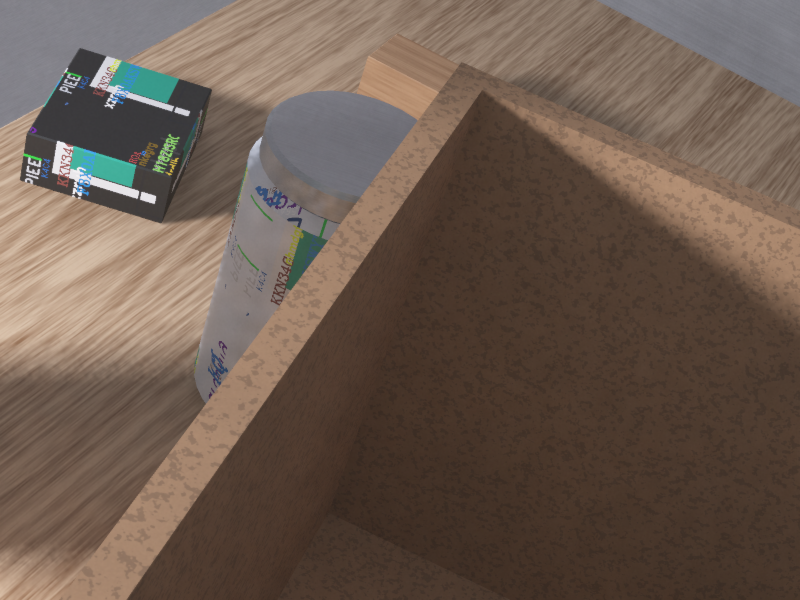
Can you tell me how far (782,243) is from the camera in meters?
0.520

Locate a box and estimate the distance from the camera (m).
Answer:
(116, 135), 0.775 m

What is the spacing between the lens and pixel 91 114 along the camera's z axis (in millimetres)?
783

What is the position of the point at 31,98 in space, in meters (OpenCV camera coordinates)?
(-0.532, -0.291, 2.255)

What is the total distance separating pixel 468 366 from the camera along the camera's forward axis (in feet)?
1.945

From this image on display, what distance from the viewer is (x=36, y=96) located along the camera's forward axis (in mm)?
2263

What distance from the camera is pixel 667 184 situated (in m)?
0.522

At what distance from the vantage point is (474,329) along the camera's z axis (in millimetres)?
582

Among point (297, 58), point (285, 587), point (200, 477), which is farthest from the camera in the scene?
point (297, 58)

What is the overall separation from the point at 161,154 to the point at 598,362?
294mm

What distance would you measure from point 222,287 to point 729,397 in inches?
8.64

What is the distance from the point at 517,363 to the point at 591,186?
0.084m

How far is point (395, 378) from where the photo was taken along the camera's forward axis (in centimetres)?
60.8

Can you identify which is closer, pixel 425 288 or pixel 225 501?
pixel 225 501

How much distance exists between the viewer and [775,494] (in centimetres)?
57.6

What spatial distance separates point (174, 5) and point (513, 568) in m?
2.048

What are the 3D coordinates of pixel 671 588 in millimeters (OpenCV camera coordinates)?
(107, 114, 618)
